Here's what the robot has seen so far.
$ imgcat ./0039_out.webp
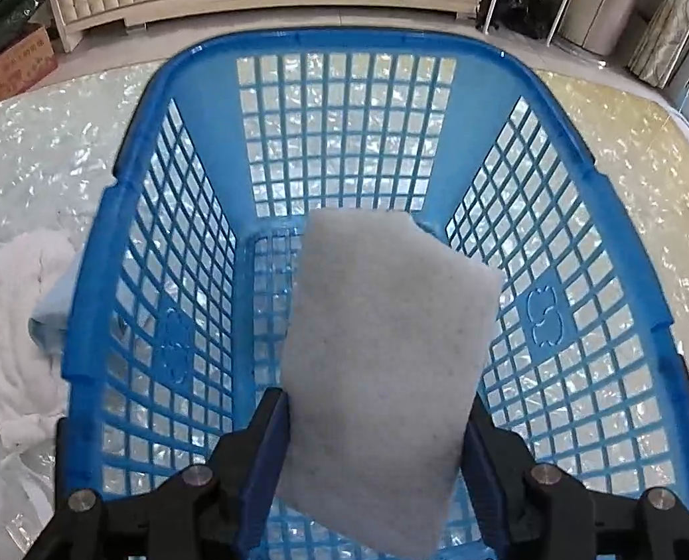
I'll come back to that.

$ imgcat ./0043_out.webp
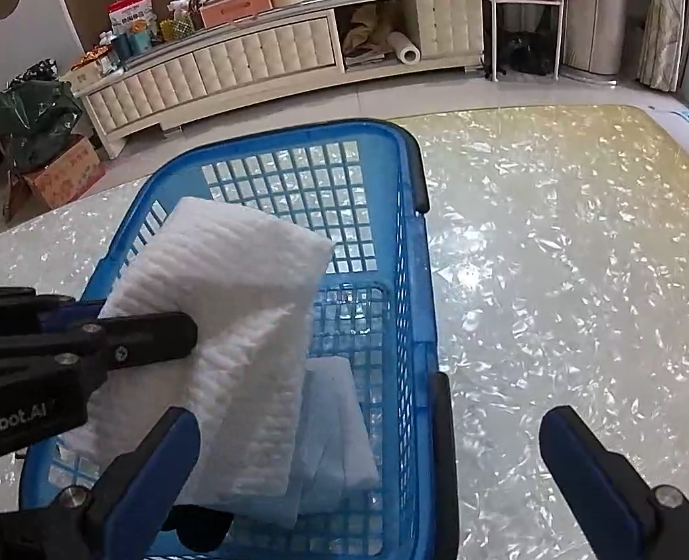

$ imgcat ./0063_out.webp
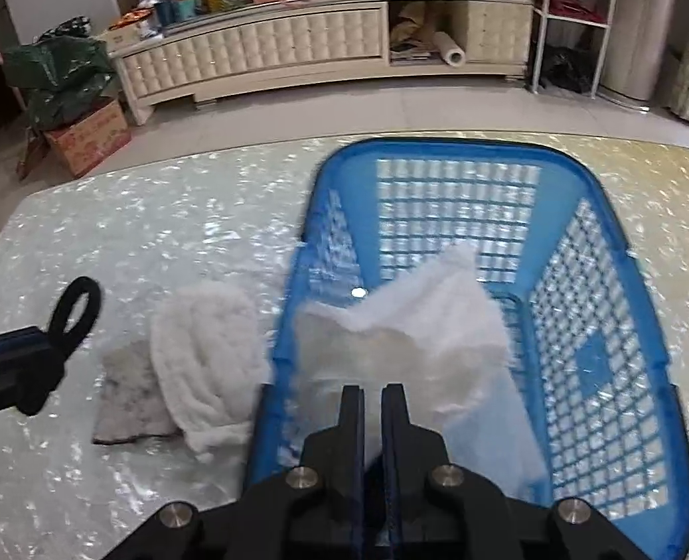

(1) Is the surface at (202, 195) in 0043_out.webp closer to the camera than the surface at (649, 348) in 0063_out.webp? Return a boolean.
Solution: False
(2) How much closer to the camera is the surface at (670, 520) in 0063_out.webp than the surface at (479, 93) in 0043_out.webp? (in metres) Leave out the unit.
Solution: 1.277
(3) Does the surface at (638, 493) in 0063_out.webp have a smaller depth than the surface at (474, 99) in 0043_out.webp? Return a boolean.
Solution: True
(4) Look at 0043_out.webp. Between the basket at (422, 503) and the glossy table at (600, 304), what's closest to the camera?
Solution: basket
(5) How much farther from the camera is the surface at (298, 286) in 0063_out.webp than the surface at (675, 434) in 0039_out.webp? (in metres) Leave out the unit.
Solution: 0.100
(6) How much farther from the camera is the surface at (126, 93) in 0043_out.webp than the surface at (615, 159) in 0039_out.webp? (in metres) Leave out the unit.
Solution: 1.065
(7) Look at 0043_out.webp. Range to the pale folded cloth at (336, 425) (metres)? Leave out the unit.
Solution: 0.197
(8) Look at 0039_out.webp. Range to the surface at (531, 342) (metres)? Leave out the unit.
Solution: 0.171
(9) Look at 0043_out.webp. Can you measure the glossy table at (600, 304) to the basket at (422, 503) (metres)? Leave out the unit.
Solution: 0.248
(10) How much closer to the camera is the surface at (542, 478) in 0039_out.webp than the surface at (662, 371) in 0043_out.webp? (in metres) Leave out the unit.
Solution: 0.157
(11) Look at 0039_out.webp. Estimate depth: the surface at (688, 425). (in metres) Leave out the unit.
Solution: 0.079
